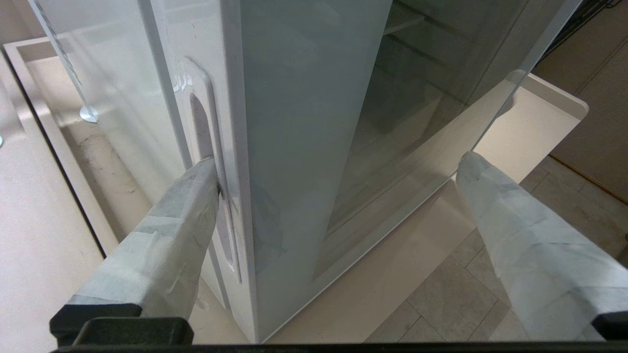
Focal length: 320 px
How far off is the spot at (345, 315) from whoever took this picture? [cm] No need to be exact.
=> 37
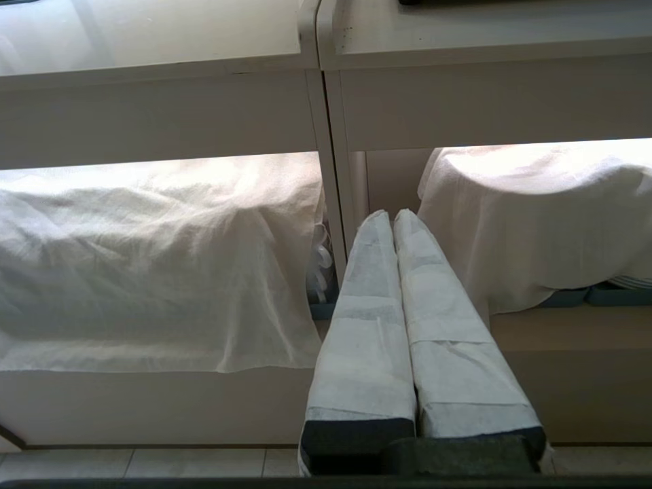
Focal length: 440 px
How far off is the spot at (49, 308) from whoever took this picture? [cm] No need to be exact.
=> 84
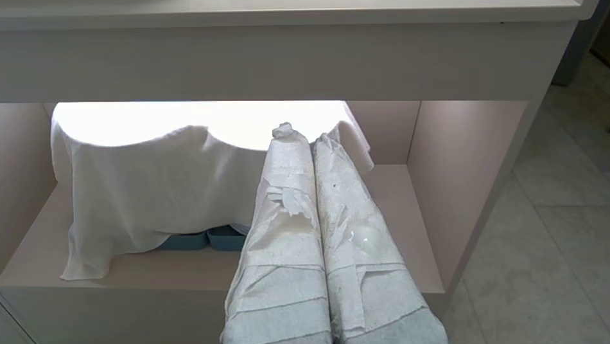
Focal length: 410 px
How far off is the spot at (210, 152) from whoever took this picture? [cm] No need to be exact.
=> 68
